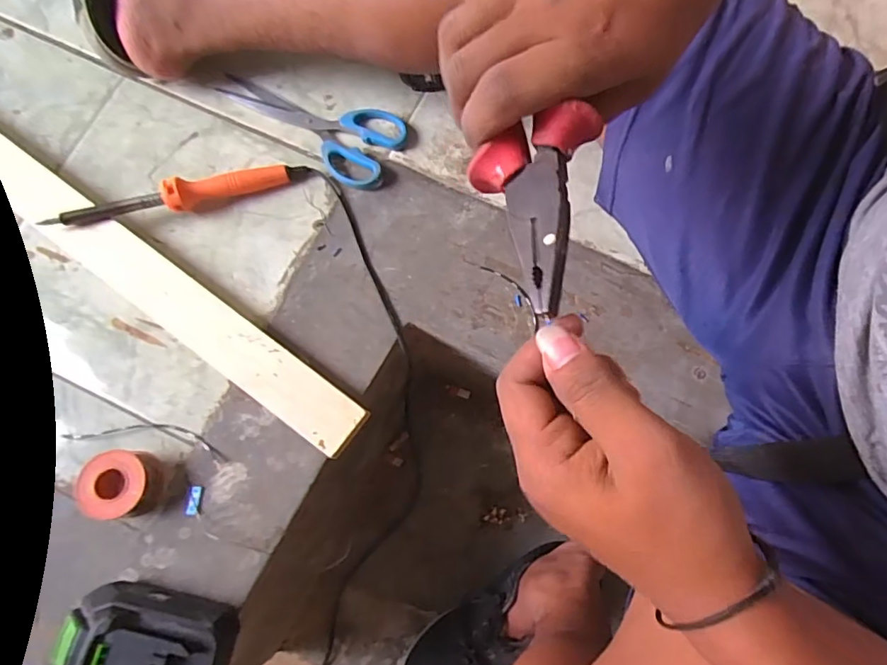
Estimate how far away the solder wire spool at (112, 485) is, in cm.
45.7
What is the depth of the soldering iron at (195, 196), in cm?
51.2
